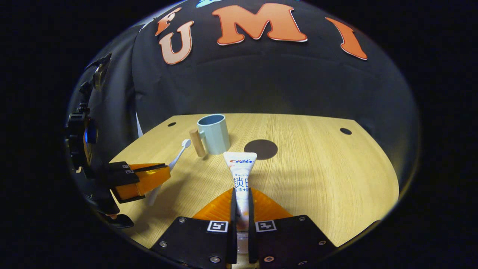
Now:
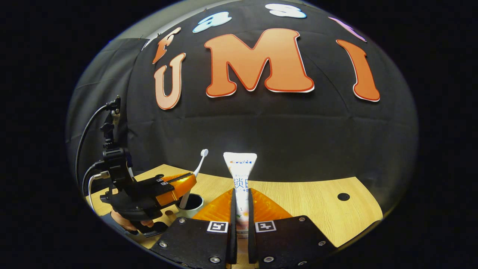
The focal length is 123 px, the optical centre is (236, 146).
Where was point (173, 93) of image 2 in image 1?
[183, 48]
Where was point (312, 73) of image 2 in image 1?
[305, 31]
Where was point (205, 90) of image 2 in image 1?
[216, 40]
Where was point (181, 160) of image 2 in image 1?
[192, 106]
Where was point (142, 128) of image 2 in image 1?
[149, 87]
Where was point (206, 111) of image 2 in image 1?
[218, 57]
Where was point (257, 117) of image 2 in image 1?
[263, 58]
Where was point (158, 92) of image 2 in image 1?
[166, 52]
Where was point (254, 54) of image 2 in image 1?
[257, 18]
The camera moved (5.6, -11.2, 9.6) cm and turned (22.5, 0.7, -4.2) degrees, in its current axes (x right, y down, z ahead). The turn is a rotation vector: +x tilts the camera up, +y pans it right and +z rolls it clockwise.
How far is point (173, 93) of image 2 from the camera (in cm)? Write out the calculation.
Same point in image 1: (183, 48)
Lens distortion: too large to triangulate
Depth ≈ 48.9 cm
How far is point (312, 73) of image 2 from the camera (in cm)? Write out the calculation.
Same point in image 1: (305, 31)
Lens distortion: too large to triangulate
Depth ≈ 27.0 cm
